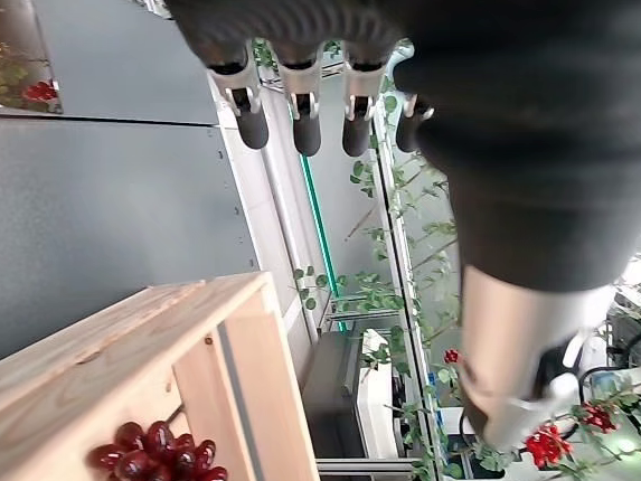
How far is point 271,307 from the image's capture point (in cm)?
34.5

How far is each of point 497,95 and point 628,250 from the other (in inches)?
1.31

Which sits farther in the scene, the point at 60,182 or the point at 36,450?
the point at 60,182

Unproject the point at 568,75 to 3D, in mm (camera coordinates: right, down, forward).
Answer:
(31, -21, 43)

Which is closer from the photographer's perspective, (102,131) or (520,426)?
(520,426)

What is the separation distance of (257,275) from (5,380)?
185mm

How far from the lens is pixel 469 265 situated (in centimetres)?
6.6

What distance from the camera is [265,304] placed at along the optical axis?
0.343 meters

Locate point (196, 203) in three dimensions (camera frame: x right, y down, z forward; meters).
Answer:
(-0.185, -0.055, 0.541)

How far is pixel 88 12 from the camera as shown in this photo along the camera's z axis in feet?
1.358

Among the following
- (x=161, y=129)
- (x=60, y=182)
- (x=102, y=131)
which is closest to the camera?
(x=60, y=182)

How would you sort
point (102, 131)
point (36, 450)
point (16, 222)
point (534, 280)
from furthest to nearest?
1. point (102, 131)
2. point (16, 222)
3. point (36, 450)
4. point (534, 280)

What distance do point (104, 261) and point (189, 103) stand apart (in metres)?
0.304

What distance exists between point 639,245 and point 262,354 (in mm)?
336

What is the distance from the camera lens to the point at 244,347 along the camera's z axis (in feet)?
1.164

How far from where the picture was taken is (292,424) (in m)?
0.352

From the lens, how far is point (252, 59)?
0.127 metres

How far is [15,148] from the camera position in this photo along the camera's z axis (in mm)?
310

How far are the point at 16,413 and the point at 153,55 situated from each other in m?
0.478

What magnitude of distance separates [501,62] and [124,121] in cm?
47.9

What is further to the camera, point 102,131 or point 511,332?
point 102,131

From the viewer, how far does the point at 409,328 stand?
2.859 ft

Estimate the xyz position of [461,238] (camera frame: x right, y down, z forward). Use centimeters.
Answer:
(2.7, 0.0, 6.6)
